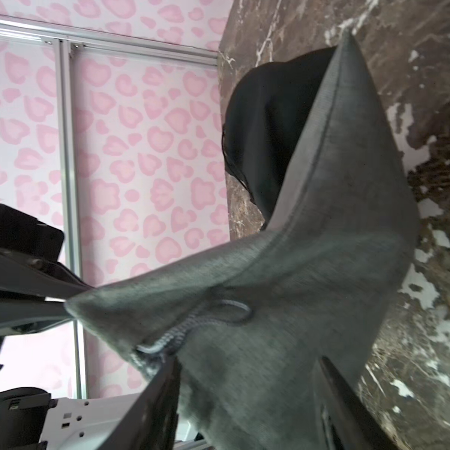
Query: How much reach is still needed along the approach axis to get level with the thin grey drawstring at (168, 344) in centimetres? No need to be exact.
Result: 2 centimetres
Query: distance from fingertips to the grey pouch at (316, 274) in centimetres? No need to be exact.
Result: 5 centimetres
Query: Hey, is the hand aimed at the thin grey drawstring at (168, 344) to within about 2 centimetres? Write 1 for yes and 0 for no.
Result: 0
